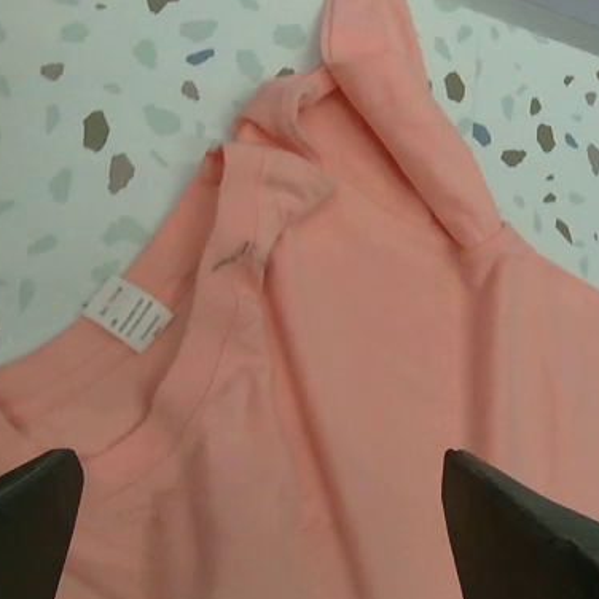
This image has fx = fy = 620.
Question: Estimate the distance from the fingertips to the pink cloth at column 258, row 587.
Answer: 18.3 cm

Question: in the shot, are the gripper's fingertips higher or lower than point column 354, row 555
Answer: higher

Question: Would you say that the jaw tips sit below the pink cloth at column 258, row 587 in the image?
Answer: no

